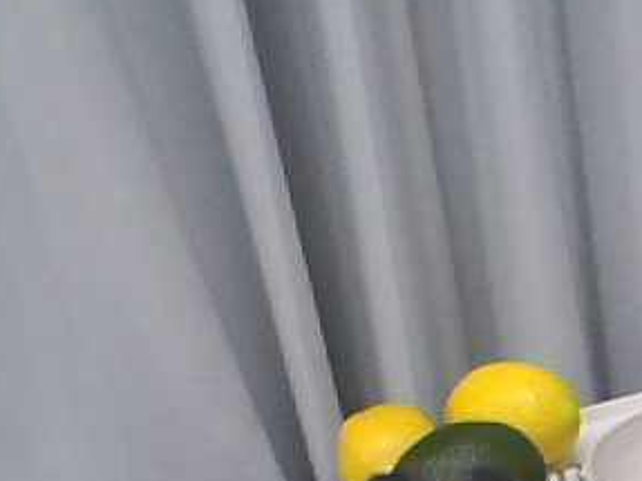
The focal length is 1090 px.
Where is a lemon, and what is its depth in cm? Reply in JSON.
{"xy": [529, 397], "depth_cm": 63.6}
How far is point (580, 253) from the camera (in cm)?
77.2
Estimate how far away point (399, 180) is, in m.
0.72
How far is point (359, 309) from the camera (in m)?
0.73
